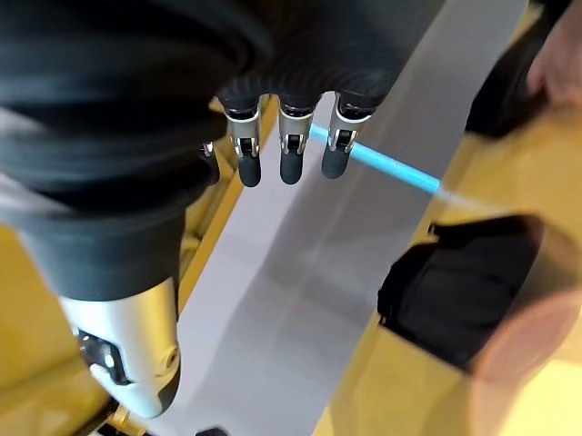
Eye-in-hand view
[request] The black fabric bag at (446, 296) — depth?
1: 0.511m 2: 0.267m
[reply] 2
